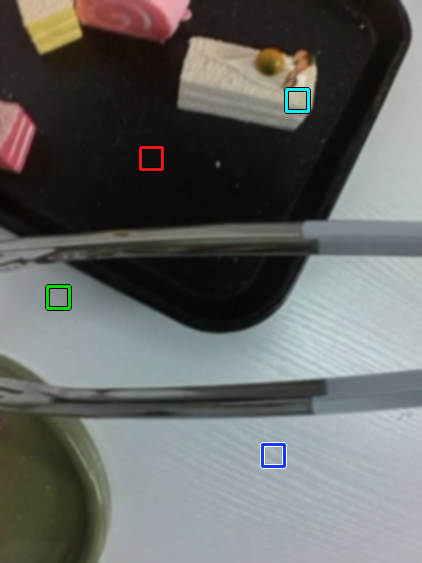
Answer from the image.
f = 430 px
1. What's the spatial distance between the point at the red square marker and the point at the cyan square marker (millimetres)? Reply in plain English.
Straight-line distance, the point at the red square marker to the point at the cyan square marker: 81 mm.
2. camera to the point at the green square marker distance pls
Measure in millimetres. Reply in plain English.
The camera depth at the point at the green square marker is 215 mm.
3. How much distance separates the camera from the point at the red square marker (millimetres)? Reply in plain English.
The point at the red square marker appears at a camera distance of 221 mm.
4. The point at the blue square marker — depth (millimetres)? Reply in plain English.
The photo places the point at the blue square marker at a depth of 224 mm.
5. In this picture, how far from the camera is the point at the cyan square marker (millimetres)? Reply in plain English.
In this image, the depth of the point at the cyan square marker is roughly 195 mm.
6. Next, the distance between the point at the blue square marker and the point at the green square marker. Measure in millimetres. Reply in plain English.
The distance of the point at the blue square marker from the point at the green square marker is about 144 mm.
